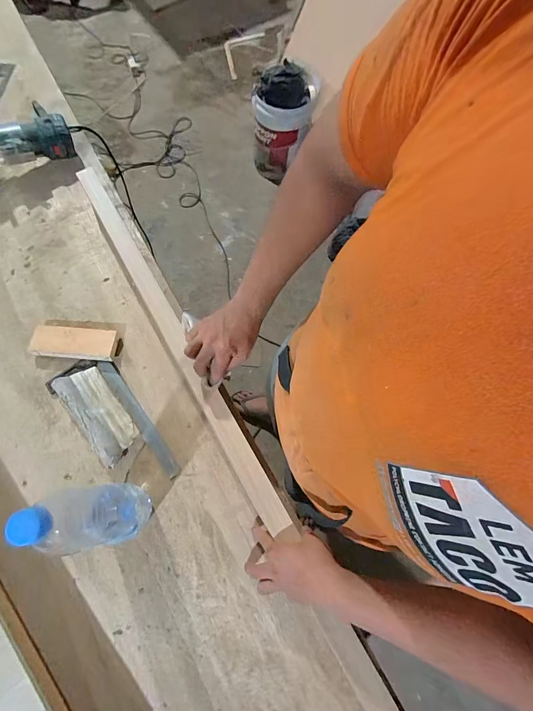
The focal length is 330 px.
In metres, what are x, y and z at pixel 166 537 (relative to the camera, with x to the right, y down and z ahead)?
(-0.183, 0.330, 0.540)

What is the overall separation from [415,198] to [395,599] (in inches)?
16.02

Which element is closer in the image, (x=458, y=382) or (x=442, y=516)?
(x=458, y=382)

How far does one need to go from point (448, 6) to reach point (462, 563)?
33.8 cm

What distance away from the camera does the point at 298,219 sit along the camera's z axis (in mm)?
453

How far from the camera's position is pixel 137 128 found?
84.31 inches

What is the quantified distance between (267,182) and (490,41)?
1.898 meters

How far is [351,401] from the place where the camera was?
0.277 metres

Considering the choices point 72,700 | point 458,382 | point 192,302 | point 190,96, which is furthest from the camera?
point 190,96

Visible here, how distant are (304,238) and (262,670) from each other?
0.666 m

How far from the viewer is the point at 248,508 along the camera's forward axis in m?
0.572

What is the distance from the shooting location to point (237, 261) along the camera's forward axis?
1766 mm

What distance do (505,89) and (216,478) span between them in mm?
573

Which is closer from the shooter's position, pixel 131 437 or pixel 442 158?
pixel 442 158

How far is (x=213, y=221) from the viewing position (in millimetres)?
1853

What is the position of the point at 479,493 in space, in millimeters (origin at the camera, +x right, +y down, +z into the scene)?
(113, 77, 187)

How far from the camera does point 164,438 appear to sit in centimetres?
60.5

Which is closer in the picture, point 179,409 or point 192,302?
point 179,409

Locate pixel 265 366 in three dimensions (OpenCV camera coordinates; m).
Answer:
(-0.022, 0.066, 1.500)

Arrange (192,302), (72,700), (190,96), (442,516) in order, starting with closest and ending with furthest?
1. (442,516)
2. (72,700)
3. (192,302)
4. (190,96)

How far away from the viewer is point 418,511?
22.2 cm

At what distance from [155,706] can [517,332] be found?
697 mm

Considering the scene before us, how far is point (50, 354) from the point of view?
0.633 m
